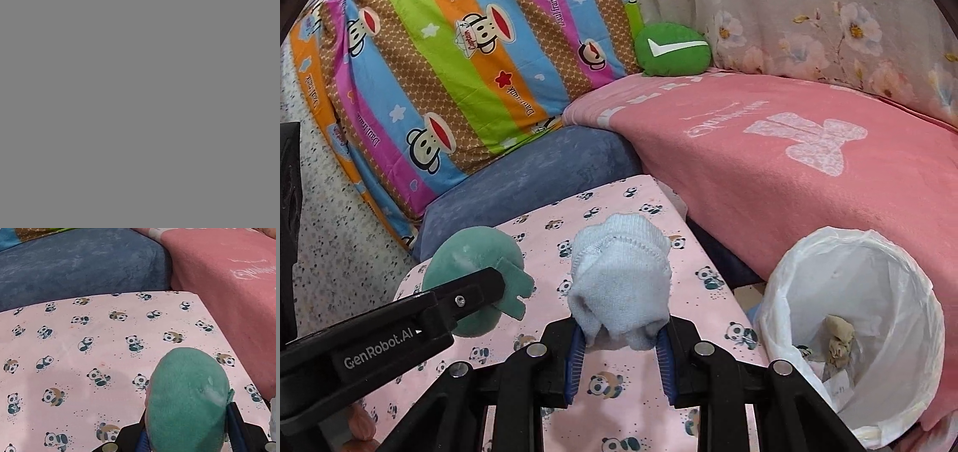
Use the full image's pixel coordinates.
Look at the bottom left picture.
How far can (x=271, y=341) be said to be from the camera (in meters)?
0.432

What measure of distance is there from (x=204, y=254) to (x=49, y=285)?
0.462 meters

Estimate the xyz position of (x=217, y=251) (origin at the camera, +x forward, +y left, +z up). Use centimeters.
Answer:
(59.1, -23.6, 28.7)

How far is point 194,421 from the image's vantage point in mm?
89

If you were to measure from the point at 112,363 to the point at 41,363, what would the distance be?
0.125 m

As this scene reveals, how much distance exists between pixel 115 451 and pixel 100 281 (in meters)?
0.628

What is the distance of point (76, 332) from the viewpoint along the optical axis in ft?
1.253

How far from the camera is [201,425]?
8.9 cm

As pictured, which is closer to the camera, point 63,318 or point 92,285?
point 63,318

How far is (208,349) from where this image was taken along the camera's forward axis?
36.2 cm

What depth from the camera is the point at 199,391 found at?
3.71 inches

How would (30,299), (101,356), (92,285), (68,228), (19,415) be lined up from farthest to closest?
(68,228) > (92,285) > (30,299) > (101,356) > (19,415)

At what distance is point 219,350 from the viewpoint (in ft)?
1.187

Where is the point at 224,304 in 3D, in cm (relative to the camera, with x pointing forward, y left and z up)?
(54.2, -23.4, 10.2)

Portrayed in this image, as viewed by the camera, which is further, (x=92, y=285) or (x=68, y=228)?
(x=68, y=228)

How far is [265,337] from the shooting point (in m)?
0.446

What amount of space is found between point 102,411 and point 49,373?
11.3 centimetres

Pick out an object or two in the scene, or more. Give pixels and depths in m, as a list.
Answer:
- teal plush toy [187, 408]: 0.091 m
